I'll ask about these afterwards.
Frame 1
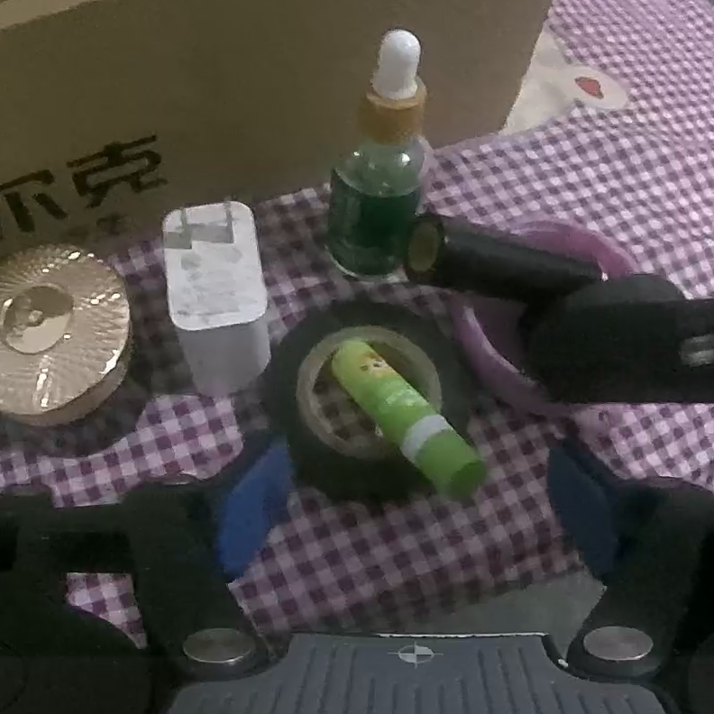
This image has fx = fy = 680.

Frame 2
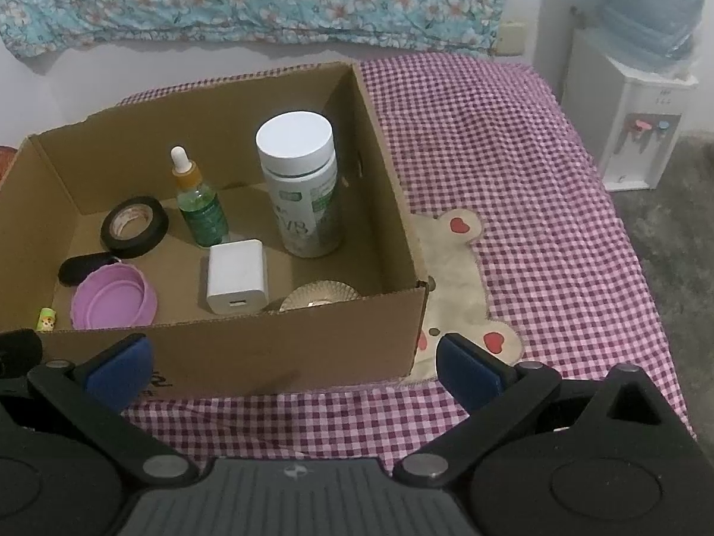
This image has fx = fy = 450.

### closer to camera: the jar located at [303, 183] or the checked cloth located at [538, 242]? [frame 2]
the jar

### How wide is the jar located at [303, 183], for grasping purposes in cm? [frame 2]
4.7 cm

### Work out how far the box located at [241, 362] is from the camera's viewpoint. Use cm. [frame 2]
23.8 cm

